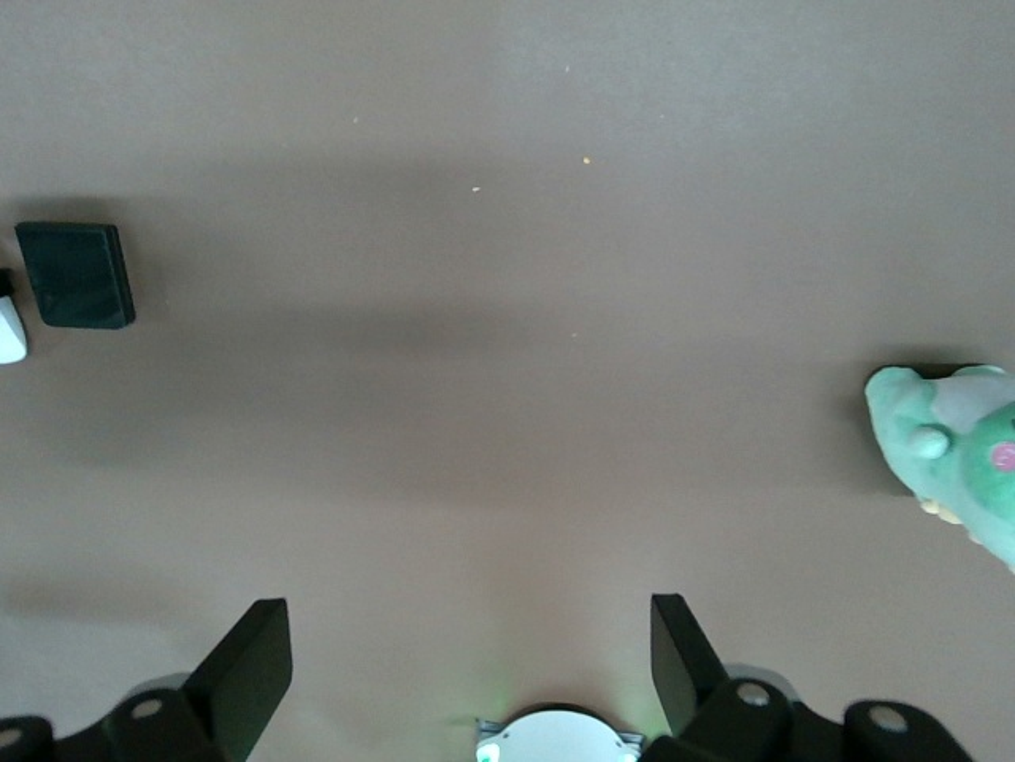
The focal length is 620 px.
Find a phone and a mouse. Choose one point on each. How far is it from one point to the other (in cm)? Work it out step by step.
Phone: at (73, 273), depth ≈ 48.2 cm
Mouse: at (7, 330), depth ≈ 50.3 cm
Difference across the image ≈ 8.3 cm
Depth difference = 50.3 - 48.2 = 2.1 cm
Total distance = √(difference across the image² + depth difference²) = √(8.3² + 2.1²) = 8.6 cm
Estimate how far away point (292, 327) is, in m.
0.508
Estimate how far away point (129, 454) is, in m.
0.570
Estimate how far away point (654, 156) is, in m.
0.438
